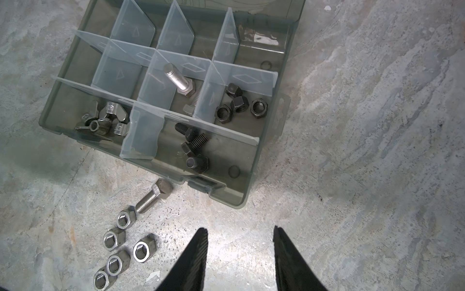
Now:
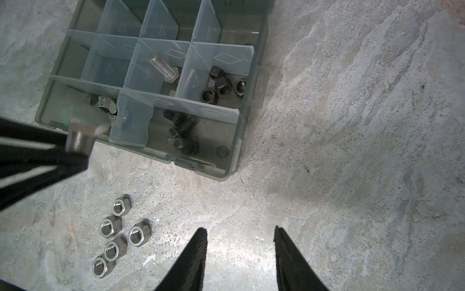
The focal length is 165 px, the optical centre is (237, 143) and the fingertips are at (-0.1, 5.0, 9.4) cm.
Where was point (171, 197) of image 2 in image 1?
[178, 213]
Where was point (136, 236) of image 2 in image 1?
[141, 252]
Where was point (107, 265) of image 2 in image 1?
[109, 279]
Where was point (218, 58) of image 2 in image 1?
[237, 77]
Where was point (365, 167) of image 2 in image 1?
[378, 200]
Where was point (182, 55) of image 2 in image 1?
[199, 69]
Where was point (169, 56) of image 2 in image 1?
[185, 68]
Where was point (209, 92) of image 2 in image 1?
[224, 109]
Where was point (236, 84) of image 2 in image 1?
[252, 103]
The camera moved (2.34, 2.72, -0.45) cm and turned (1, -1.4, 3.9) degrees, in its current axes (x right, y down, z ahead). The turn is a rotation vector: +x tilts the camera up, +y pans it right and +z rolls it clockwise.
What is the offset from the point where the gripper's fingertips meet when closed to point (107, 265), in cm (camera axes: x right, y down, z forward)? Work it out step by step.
In image 1: (109, 279)
Lens distortion: small
Corrected for the turn = (109, 279) rotated by (-1, 1.4, -3.9) degrees = (123, 290)
Shift in y = 290 - 265 = 25 px
Pixels from centre = 290 - 143 = 147 px
Depth = (focal length * move down - pixels from centre * move ahead) / shift = (165 * 2.72 - 147 * (-0.45)) / 25 = (448.8 - (-66.15)) / 25 = 514.95 / 25 = 20.6 cm
Right of the camera ≈ -16.5 cm
Down from the camera ≈ 14.4 cm
From the fingertips = (right, down, depth) - fingertips = (-16.5, 14.4, 20.6) - (-0.1, 5.0, 9.4) = (-16.4, 9.4, 11.2) cm
Between the fingers? no
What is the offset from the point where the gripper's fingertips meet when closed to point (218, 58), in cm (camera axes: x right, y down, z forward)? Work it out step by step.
In image 1: (237, 77)
Lens distortion: small
Corrected for the turn = (237, 77) rotated by (-1, 1.4, -3.9) degrees = (237, 80)
Shift in y = 80 - 58 = 22 px
Pixels from centre = 80 - 143 = -63 px
Depth = (focal length * move down - pixels from centre * move ahead) / shift = (165 * 2.72 - (-63) * (-0.45)) / 22 = (448.8 - 28.35) / 22 = 420.45 / 22 = 19.1 cm
Right of the camera ≈ -2.3 cm
Down from the camera ≈ -9.2 cm
From the fingertips = (right, down, depth) - fingertips = (-2.3, -9.2, 19.1) - (-0.1, 5.0, 9.4) = (-2.2, -14.2, 9.7) cm
Between the fingers? no
